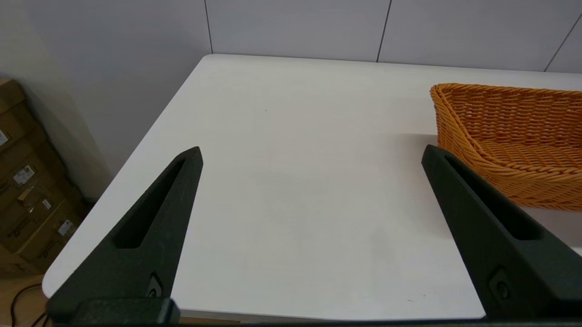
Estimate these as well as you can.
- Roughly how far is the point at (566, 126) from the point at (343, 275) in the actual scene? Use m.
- 0.462 metres
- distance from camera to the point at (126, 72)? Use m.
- 0.732 metres
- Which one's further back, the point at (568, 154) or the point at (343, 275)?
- the point at (568, 154)
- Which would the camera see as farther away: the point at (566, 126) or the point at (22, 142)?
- the point at (22, 142)
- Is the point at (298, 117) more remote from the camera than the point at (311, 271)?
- yes
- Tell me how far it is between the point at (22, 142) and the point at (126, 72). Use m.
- 0.434 metres
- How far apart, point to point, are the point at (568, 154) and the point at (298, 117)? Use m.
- 0.448 metres
